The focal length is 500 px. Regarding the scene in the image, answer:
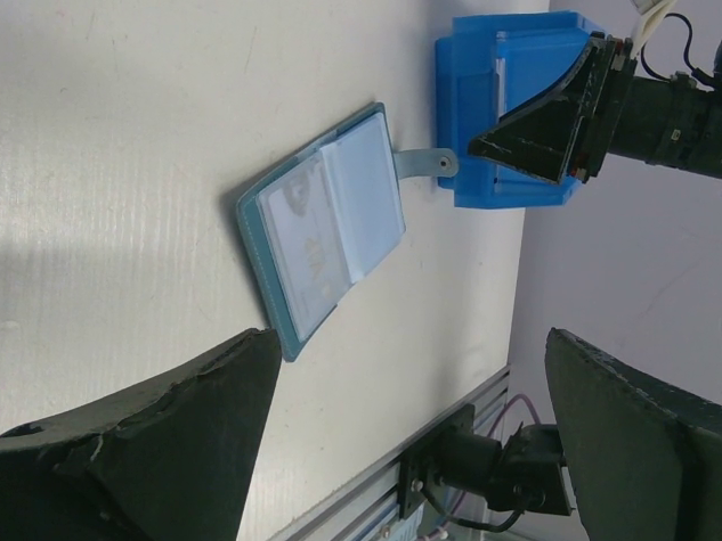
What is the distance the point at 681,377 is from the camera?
69.2 cm

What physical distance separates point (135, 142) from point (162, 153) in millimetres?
12

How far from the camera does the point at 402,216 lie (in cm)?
37.7

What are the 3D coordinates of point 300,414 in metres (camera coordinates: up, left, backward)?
(-0.090, 0.037, -0.315)

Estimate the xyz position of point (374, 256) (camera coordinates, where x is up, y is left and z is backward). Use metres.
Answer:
(0.010, -0.010, -0.350)

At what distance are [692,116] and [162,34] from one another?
0.317 meters

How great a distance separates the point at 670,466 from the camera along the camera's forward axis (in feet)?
0.234

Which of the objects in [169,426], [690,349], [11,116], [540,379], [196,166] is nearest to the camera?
[169,426]

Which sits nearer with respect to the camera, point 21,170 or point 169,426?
point 169,426

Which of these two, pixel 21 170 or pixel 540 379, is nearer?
pixel 21 170

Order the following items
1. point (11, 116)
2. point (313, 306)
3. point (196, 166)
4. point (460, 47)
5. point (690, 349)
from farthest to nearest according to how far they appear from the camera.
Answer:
point (690, 349), point (460, 47), point (313, 306), point (196, 166), point (11, 116)

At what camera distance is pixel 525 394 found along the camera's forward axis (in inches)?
32.02

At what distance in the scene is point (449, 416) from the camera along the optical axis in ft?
1.854

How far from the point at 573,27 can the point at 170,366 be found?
0.435 meters

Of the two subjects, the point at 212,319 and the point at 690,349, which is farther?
the point at 690,349

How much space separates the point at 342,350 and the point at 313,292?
6.9cm

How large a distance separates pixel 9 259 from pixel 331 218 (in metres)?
0.165

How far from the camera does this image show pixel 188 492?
0.096 metres

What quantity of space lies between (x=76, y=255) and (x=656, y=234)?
0.760 m

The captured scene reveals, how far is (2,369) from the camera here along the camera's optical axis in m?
0.173

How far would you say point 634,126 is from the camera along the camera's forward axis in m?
0.321

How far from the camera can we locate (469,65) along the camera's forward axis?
39.9 cm

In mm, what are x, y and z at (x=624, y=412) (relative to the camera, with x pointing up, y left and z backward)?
(-27, -49, -88)
